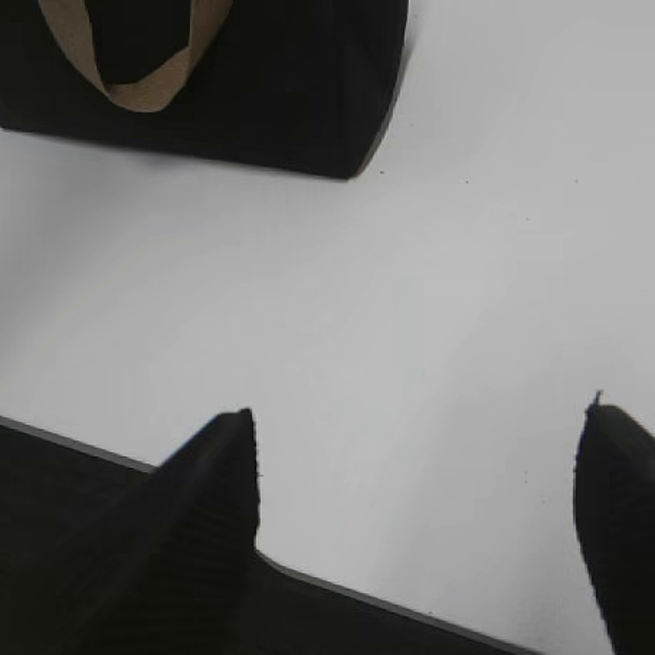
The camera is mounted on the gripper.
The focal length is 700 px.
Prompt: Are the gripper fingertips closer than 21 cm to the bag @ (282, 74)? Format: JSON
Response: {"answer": false}

